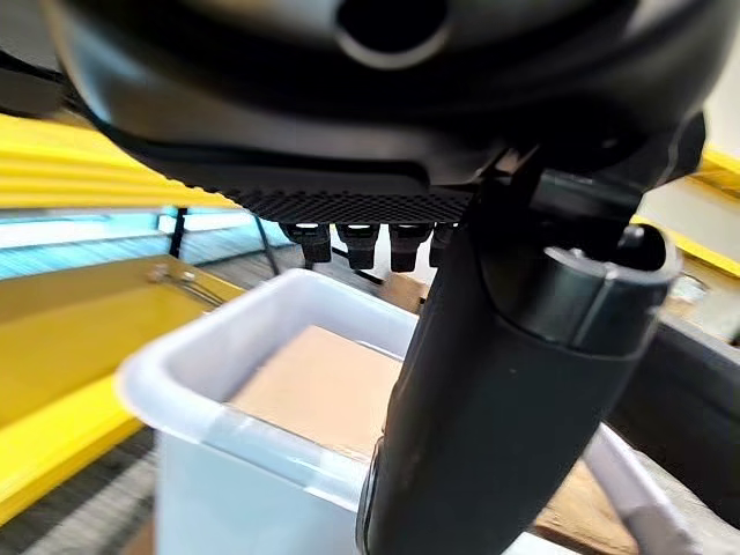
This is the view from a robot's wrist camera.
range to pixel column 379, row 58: 43 mm.
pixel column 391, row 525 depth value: 88 mm.
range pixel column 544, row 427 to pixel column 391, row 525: 50 mm.
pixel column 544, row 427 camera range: 63 mm.
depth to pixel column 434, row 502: 78 mm.
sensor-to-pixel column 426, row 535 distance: 84 mm.
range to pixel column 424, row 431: 72 mm.
